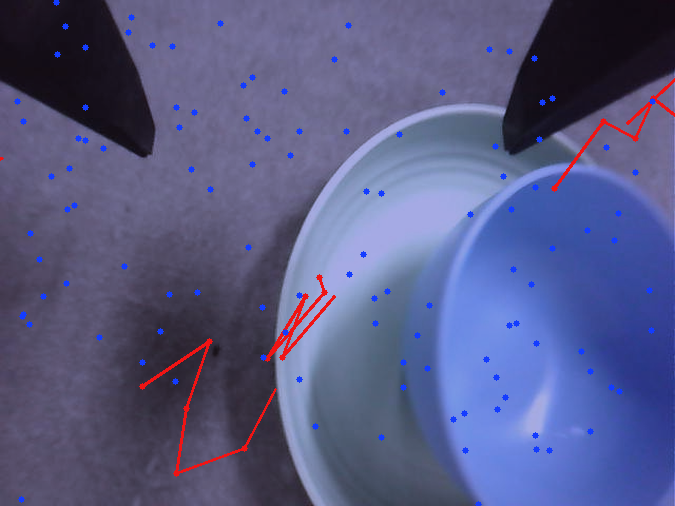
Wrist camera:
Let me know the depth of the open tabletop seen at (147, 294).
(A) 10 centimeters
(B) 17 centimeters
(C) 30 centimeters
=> B
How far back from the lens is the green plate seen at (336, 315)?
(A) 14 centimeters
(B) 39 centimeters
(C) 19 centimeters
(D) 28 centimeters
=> C
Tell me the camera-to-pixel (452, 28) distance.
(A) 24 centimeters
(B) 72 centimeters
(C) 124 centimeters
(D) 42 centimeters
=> A
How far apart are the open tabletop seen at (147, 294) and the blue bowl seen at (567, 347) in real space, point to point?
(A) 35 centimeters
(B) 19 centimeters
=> B
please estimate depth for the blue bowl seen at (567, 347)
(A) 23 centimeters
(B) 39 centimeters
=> A
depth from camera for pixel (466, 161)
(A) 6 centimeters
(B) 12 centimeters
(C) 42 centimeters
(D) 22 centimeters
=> D
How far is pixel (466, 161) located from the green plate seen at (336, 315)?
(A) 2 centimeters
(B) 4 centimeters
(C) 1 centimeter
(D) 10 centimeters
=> D
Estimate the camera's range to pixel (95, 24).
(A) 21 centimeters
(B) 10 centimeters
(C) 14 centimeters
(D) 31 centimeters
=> B
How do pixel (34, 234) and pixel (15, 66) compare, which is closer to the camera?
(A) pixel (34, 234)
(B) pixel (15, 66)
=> B
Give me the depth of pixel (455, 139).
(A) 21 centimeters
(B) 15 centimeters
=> A
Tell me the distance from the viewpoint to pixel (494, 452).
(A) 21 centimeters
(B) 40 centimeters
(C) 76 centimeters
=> A
